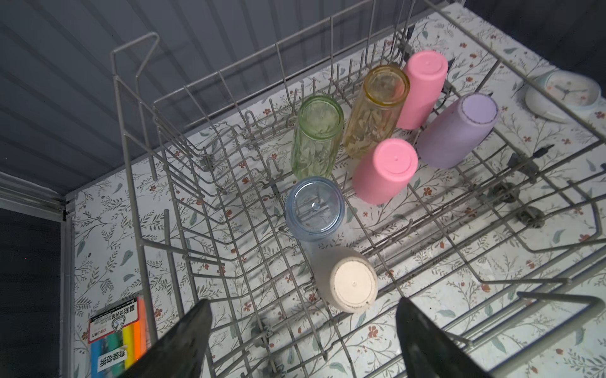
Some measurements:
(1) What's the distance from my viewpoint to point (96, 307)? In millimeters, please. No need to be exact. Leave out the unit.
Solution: 402
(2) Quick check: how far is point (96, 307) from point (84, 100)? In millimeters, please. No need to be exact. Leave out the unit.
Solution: 375
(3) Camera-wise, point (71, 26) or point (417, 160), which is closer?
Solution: point (417, 160)
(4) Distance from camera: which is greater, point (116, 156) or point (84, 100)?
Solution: point (116, 156)
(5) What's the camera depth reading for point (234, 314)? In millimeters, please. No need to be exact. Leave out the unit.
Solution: 312
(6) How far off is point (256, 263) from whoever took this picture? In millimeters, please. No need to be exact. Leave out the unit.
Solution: 393
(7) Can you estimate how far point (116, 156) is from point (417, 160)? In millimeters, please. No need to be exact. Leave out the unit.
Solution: 669
